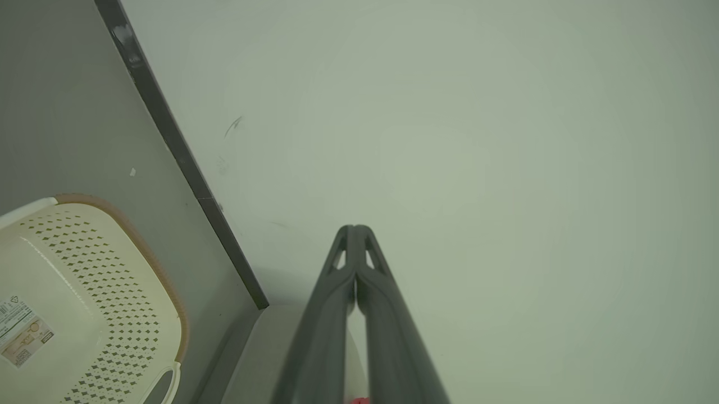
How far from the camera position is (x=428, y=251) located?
0.657m

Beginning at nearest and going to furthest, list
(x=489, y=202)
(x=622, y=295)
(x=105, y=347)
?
(x=105, y=347) < (x=489, y=202) < (x=622, y=295)

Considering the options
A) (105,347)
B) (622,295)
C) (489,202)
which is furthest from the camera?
(622,295)

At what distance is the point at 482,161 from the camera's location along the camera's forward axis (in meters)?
0.523

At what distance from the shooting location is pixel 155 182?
1.790ft

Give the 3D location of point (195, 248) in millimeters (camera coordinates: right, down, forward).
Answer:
(-385, 126, 635)

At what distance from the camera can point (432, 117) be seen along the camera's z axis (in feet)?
1.620

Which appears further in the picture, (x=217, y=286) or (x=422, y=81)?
(x=217, y=286)

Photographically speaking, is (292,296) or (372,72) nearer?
(372,72)

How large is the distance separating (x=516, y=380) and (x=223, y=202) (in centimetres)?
108.9

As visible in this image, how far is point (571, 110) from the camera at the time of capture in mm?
450

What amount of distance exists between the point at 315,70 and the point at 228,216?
1.386ft

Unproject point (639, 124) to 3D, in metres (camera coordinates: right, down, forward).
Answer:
(0.480, -0.121, 0.441)

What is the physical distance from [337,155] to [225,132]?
9.39 inches

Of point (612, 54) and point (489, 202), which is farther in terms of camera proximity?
point (489, 202)

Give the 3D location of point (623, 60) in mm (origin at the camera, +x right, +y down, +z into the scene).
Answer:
(412, -209, 398)

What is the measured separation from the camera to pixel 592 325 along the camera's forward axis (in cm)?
70.4

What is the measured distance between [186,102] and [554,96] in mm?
678

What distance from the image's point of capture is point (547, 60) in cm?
41.9

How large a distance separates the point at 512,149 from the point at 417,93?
0.677 ft

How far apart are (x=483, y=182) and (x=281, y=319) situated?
0.555 meters

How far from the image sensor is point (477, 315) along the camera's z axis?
0.751 metres

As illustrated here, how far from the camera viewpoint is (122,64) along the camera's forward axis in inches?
19.35
